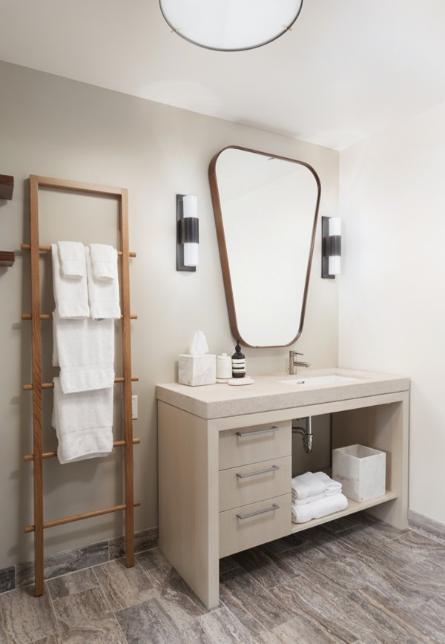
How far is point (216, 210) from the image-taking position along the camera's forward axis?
244 cm

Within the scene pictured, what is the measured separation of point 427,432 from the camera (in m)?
2.42

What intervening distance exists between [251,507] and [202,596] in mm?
404

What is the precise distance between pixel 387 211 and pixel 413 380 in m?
1.02

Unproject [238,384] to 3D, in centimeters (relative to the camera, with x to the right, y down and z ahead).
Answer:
(8, 32, 224)

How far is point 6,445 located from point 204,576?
102 centimetres

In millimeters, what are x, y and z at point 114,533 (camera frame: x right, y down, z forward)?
(-539, 1057, 2180)

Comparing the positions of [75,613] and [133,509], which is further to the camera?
[133,509]

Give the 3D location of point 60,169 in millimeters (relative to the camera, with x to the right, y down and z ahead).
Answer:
(-764, -718, 2059)

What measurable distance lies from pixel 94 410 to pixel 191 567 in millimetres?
804

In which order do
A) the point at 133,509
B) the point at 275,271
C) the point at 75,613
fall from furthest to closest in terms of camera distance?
the point at 275,271
the point at 133,509
the point at 75,613

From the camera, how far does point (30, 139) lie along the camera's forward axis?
1990 mm

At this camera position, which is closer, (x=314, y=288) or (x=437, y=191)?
(x=437, y=191)

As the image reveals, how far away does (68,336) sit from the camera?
191cm

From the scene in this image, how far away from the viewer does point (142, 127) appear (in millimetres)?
2266

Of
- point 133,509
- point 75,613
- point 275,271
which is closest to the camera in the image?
point 75,613

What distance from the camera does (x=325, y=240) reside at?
290 centimetres

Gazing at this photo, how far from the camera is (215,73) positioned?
2.04 meters

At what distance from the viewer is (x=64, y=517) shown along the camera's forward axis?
2.05 m

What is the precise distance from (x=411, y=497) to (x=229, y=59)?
2472 mm

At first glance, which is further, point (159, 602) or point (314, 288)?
point (314, 288)

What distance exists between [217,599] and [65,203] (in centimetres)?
186

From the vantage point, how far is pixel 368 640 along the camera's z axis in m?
1.60
